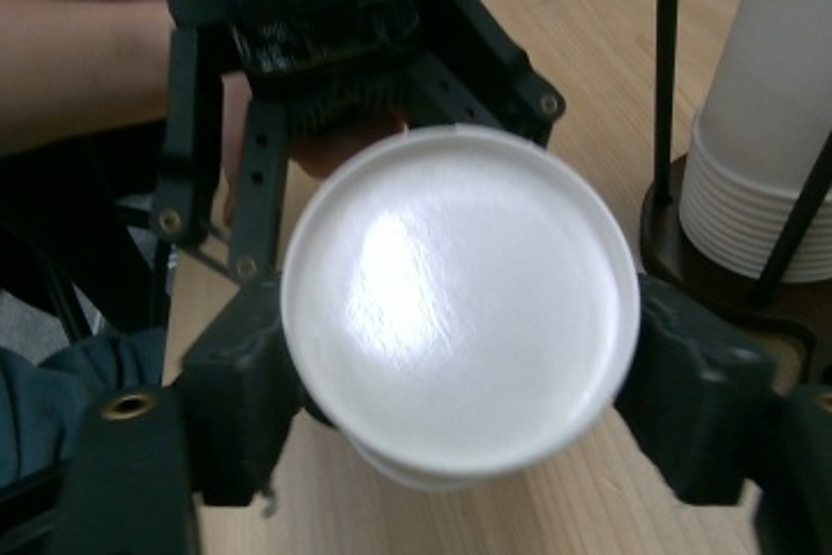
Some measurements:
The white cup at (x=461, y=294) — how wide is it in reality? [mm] To grasp the white cup at (x=461, y=294), the gripper must open about 56 millimeters.
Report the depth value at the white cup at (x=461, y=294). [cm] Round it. Along the camera's viewing axis, the white cup at (x=461, y=294) is 8 centimeters out.
